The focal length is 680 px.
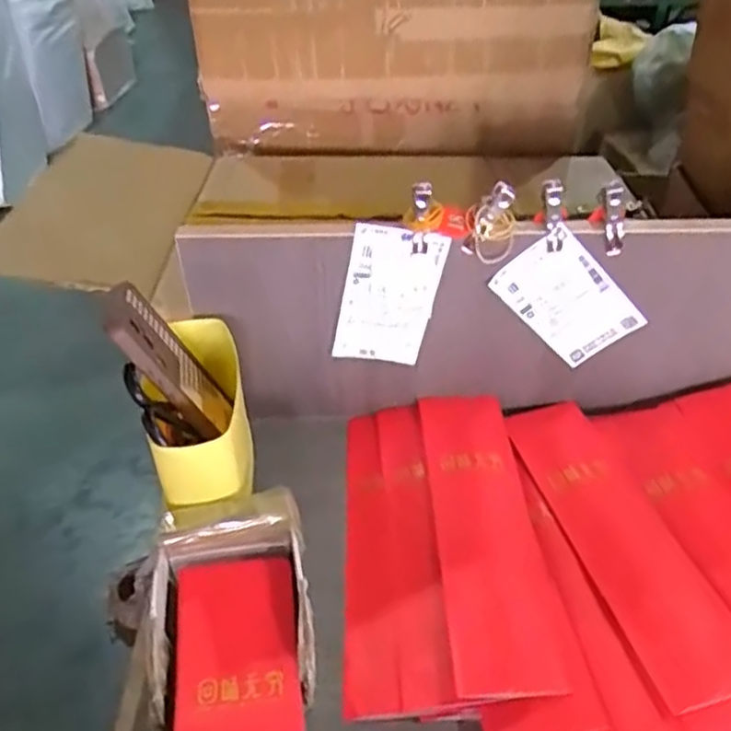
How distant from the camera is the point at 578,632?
473 millimetres

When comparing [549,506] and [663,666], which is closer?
[663,666]

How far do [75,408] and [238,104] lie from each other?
102.4cm

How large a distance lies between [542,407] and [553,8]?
1.637ft

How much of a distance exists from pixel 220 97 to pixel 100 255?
0.389 metres

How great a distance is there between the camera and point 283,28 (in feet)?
2.771

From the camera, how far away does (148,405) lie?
0.482 m

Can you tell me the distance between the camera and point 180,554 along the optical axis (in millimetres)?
491

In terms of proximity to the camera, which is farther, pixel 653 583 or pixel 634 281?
pixel 634 281

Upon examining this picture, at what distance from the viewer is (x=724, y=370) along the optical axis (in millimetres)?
622

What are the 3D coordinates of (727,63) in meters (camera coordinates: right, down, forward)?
(0.366, -0.305, 0.690)

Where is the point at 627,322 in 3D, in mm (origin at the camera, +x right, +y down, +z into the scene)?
(227, -37, 591)

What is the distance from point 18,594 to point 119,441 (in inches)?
14.41

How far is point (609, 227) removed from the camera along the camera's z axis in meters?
0.532

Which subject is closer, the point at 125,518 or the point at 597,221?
the point at 597,221

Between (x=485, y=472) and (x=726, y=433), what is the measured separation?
0.695 feet

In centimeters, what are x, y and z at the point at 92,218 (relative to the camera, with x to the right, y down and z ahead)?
(-43.9, -23.6, 109.7)

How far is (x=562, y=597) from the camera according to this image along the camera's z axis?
19.44 inches

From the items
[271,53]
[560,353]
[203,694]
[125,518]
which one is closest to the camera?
[203,694]

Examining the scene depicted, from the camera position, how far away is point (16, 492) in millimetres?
1590

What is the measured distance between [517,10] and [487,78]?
0.089 m

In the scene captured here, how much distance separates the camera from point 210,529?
49.1 cm

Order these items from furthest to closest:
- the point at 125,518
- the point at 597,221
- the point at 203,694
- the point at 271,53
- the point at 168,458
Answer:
the point at 125,518, the point at 271,53, the point at 597,221, the point at 168,458, the point at 203,694
